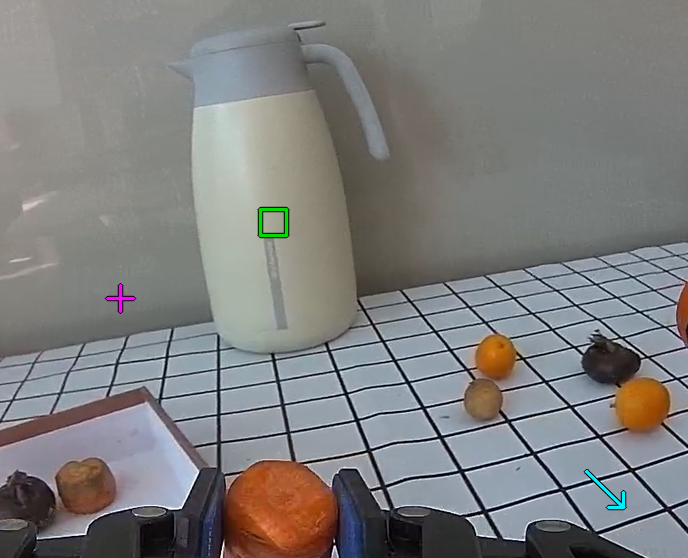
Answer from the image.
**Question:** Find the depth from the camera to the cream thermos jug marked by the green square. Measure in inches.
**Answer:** That's 20.2 in.

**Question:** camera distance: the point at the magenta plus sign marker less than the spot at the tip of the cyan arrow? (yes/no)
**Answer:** no

